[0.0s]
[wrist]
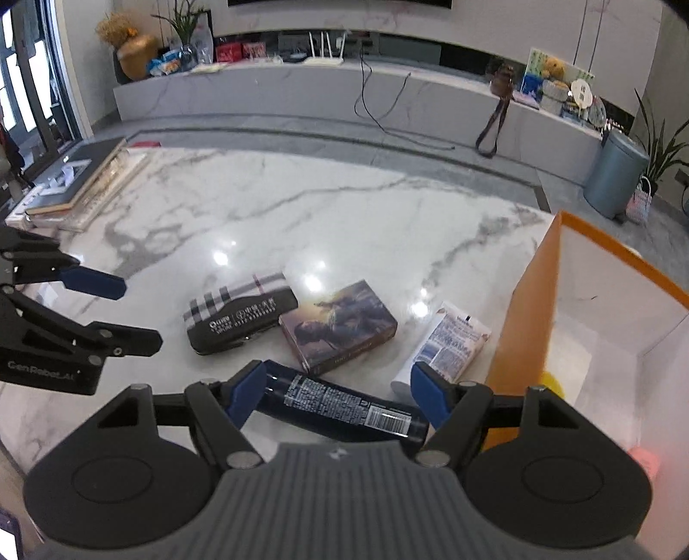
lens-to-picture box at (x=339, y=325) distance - 27.0 cm
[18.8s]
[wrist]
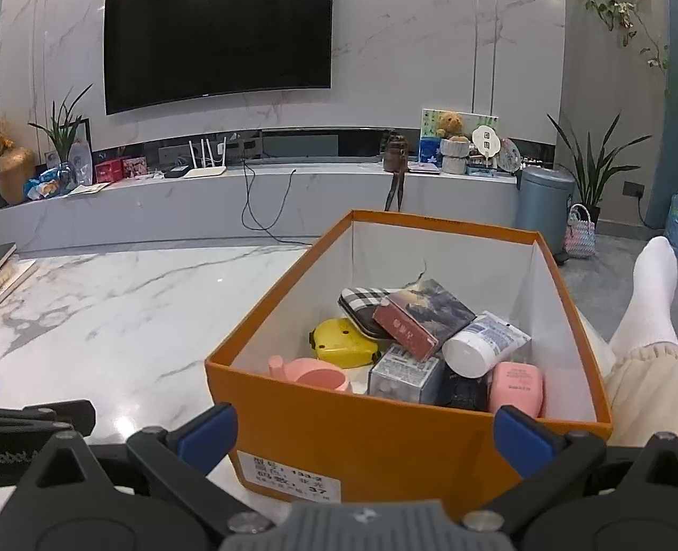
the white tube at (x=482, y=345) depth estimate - 29.7 cm
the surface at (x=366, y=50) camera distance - 170.1 cm
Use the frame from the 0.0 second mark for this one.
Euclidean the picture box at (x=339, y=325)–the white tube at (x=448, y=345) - 9.5 cm
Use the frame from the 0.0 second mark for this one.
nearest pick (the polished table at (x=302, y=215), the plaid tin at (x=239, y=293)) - The plaid tin
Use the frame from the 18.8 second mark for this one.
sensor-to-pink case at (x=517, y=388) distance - 26.4 cm
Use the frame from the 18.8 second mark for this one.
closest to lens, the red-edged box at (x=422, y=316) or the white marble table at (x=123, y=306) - The red-edged box
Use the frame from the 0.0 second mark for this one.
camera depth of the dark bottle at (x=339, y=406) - 21.9 cm
